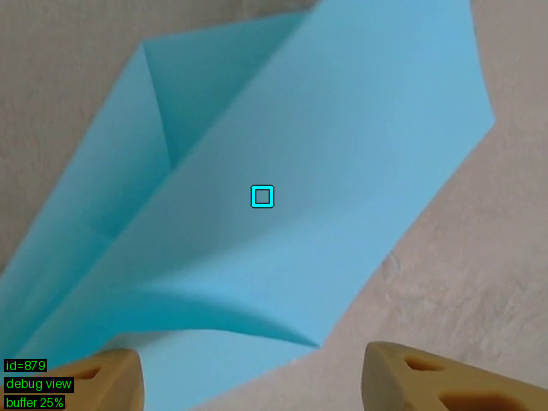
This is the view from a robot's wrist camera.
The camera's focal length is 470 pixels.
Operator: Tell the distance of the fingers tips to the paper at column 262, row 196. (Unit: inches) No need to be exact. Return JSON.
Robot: {"value_in": 2}
